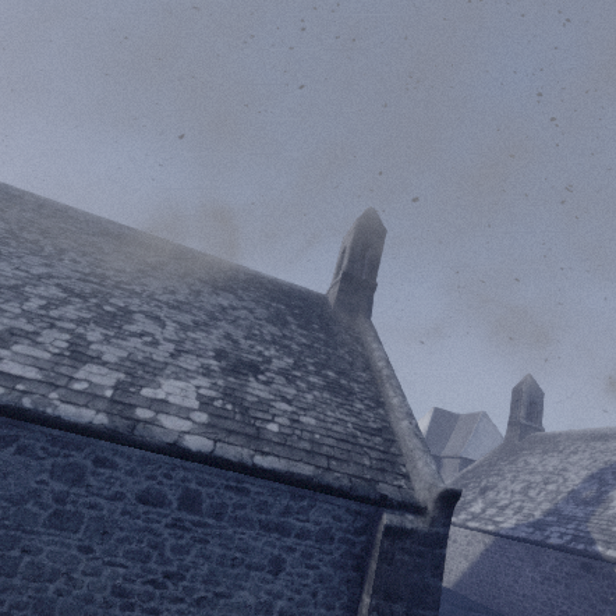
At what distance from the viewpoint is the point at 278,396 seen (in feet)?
29.8

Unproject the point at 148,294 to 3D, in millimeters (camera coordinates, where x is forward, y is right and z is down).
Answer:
(11084, -3782, -269)

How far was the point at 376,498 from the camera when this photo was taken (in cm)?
738

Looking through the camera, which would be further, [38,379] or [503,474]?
[503,474]

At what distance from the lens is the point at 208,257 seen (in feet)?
49.5

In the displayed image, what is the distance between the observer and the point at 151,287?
37.6 feet

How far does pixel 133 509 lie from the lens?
668 centimetres

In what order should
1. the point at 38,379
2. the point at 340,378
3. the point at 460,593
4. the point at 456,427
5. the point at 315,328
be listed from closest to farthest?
the point at 38,379
the point at 340,378
the point at 315,328
the point at 460,593
the point at 456,427

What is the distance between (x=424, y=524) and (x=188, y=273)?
30.2 feet

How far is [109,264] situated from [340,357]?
6.35 m

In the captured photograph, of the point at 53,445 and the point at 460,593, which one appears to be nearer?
the point at 53,445

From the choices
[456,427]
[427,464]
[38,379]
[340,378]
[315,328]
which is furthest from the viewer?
[456,427]

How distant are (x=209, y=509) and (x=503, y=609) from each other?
1542 centimetres

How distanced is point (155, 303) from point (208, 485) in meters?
5.19

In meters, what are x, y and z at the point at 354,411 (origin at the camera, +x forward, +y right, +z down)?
(9.56, 1.04, 2.29)

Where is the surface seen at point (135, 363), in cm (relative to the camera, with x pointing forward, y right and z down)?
(850, -316, 106)

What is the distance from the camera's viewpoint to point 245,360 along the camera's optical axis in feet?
32.6

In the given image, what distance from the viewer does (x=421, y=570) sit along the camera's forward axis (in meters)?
6.97

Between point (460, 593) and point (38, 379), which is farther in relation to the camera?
point (460, 593)

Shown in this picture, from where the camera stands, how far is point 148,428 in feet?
23.2

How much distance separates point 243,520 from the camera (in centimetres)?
696

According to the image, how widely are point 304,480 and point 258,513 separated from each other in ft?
2.90

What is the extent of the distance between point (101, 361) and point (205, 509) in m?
3.27
